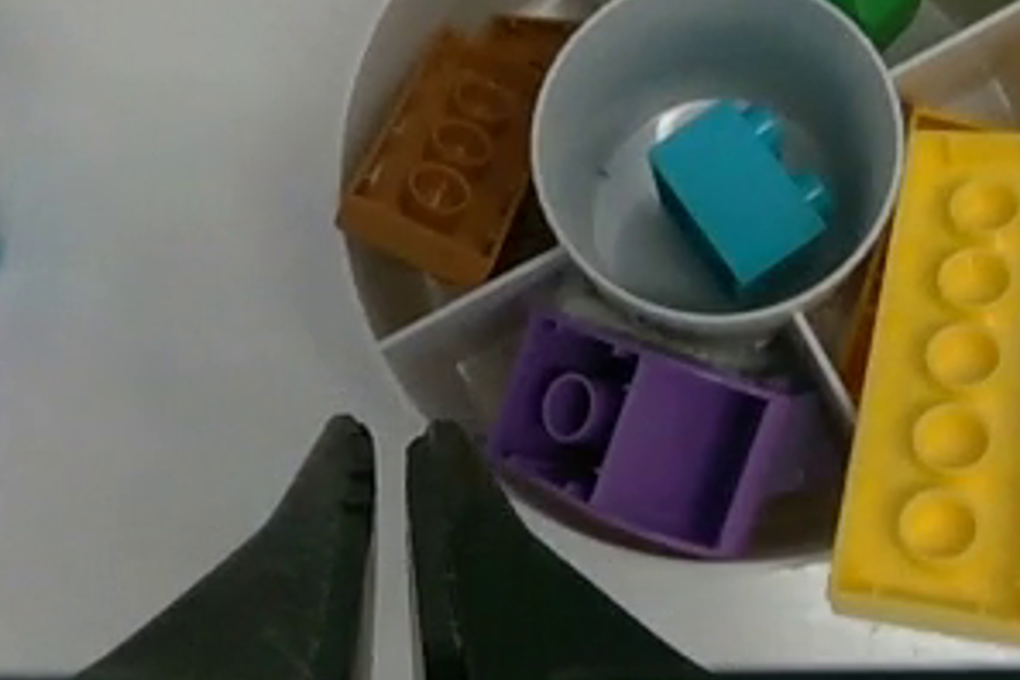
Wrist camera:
Operator: In a mirror-image copy of this picture, where would the orange brick @ 461,139 be relative to the teal brick @ 736,187: right or left? Return JSON.
Robot: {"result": "right"}
Operator: If the camera turned toward the long yellow plate @ 966,379 and badly overshot, from which edge of the view would the long yellow plate @ 966,379 leave, left or right? Return JSON.
Robot: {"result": "left"}
Operator: If the gripper drifted off the teal brick @ 736,187 and ended up over the orange brick @ 461,139, which way did it drift, right or left? Return JSON.
Robot: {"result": "left"}
